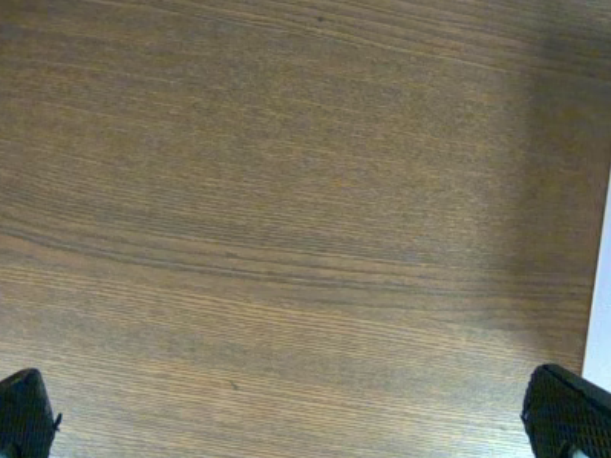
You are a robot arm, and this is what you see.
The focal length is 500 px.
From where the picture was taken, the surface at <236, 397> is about 312 millimetres away.
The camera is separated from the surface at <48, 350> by 306 millimetres.
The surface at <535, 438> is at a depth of 94 millimetres.
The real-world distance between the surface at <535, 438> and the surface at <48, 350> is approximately 296 millimetres.
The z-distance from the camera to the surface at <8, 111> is 312 millimetres.
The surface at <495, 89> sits 333 millimetres from the camera.
